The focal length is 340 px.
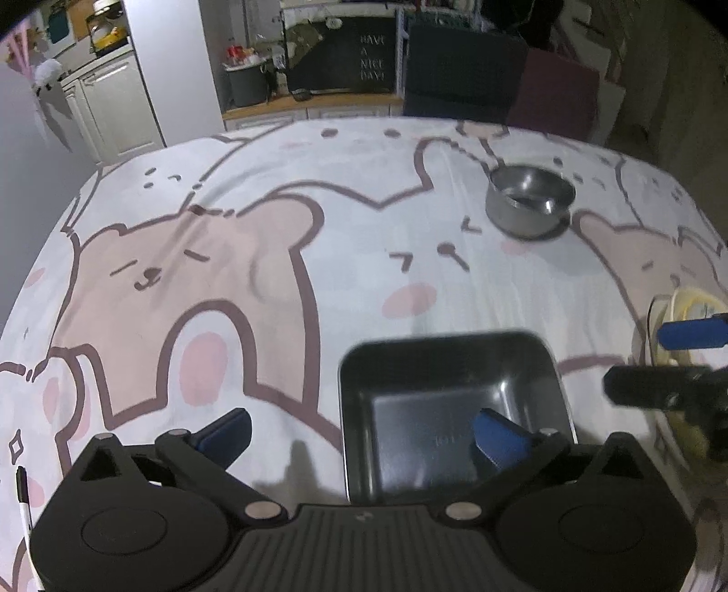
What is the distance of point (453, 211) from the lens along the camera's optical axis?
0.332 metres

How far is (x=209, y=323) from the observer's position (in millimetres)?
263

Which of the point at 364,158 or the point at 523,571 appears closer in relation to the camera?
the point at 523,571

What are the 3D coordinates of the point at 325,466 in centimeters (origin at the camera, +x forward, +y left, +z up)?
(20.7, 2.5, -8.6)

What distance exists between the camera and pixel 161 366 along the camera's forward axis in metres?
0.242

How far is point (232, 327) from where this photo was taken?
0.853 ft

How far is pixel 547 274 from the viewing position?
292 mm

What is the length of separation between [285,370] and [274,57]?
6.929 feet

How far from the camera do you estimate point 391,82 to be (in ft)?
5.148

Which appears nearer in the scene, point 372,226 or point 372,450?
point 372,450

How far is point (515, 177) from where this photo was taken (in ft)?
1.088

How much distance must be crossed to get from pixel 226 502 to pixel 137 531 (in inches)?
0.87

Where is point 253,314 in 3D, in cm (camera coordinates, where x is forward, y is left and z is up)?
(26.7, 9.0, 1.5)

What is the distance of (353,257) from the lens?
0.974ft

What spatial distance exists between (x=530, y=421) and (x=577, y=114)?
2199 mm

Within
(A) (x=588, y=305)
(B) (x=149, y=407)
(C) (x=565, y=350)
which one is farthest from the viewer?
(A) (x=588, y=305)

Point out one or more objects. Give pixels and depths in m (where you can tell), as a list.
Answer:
- pen (22, 496)
- table cloth (227, 273): 0.289 m
- square steel tray (450, 401): 0.228 m
- round steel bowl (527, 200)

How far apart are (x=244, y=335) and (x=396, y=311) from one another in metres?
0.122
